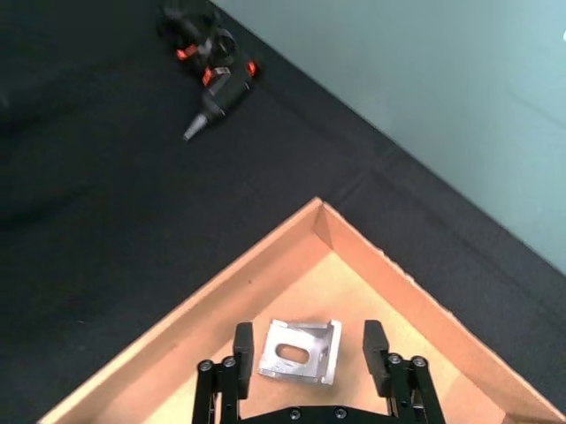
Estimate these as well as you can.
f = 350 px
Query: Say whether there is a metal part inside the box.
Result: Yes, there is a metal part inside the box.
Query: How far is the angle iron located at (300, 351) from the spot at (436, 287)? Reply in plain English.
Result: Taking depth into account, the angle iron located at (300, 351) and the spot at (436, 287) are 12.0 centimeters apart.
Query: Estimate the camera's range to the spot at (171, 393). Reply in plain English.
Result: The camera is separated from the spot at (171, 393) by 21.0 centimeters.
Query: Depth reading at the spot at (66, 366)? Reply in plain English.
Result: Along the camera's viewing axis, the spot at (66, 366) is 21.2 centimeters out.
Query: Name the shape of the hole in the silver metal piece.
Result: An elongated oval slot
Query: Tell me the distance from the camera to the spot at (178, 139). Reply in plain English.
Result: From the lens, the spot at (178, 139) is about 31.2 centimeters away.
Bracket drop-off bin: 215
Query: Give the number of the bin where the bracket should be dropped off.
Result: Bin 215
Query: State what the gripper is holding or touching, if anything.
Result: Nothing; its fingers are open
